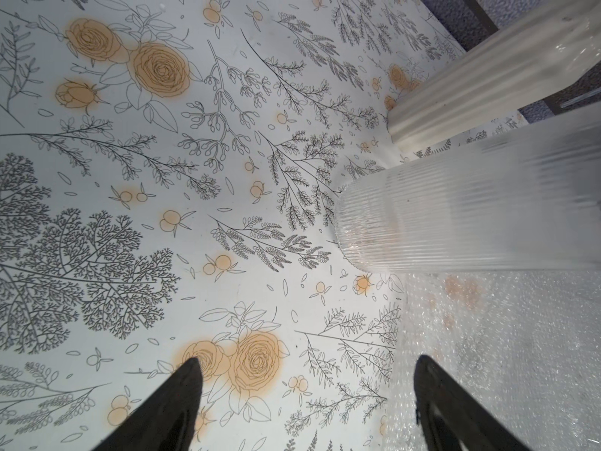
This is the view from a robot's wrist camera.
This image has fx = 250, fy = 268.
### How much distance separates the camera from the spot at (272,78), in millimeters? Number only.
229

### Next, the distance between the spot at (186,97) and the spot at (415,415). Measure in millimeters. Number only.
355

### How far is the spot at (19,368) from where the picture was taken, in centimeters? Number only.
14.3

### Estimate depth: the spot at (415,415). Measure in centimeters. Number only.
26.6

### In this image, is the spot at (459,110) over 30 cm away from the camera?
No

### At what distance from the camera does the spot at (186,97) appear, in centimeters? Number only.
19.4

